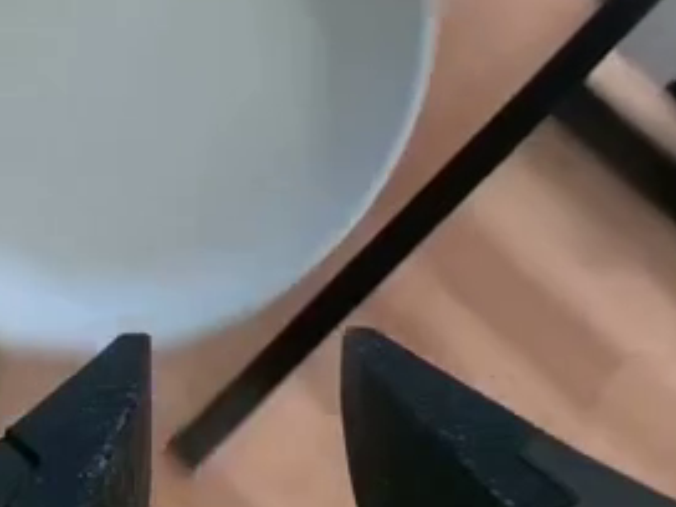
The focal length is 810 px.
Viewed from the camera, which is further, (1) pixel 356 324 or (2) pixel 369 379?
(1) pixel 356 324

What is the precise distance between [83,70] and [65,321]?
0.08m

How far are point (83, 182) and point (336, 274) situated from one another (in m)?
0.08

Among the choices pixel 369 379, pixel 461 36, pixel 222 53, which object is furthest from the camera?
pixel 461 36

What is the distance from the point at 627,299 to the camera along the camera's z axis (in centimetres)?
43.1

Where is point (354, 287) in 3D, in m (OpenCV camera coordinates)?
(0.003, 0.010, 0.244)

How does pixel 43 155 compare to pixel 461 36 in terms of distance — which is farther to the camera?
pixel 461 36

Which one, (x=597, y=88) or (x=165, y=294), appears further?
(x=597, y=88)

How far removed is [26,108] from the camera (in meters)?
0.24

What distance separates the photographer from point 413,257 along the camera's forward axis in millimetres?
426

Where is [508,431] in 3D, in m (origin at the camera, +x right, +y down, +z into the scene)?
(0.015, 0.017, 0.081)

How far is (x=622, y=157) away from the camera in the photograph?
1.394 feet

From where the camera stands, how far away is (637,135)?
0.42m

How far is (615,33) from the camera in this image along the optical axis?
0.25 metres

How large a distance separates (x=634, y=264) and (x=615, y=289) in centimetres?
1.5

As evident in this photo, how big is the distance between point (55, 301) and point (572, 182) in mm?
290

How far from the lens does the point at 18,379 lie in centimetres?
41.2

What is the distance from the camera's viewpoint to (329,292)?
24.5 centimetres

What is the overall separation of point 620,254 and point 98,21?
0.29 m

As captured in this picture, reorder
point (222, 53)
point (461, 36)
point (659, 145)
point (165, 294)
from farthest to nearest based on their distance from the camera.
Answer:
point (659, 145) > point (461, 36) > point (222, 53) > point (165, 294)

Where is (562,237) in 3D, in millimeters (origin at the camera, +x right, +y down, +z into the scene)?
(108, -8, 430)

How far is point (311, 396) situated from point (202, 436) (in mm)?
176

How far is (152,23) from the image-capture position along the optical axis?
9.70 inches
